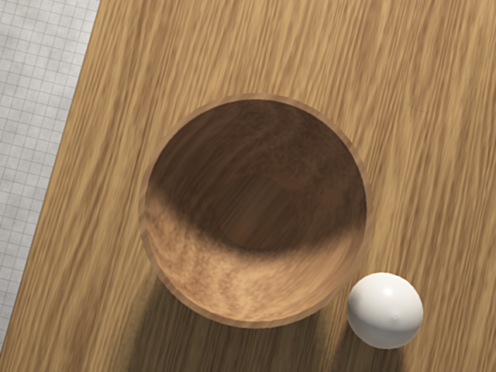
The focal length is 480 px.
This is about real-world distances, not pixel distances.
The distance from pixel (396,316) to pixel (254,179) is 0.107 meters.
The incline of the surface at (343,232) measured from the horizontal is 57 deg.
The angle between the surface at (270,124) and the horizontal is 56 deg.
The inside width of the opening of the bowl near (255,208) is 0.110 meters.
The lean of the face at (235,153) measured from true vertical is 45 deg.
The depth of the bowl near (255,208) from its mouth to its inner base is 0.044 meters.
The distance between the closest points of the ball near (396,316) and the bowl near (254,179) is 0.018 meters.
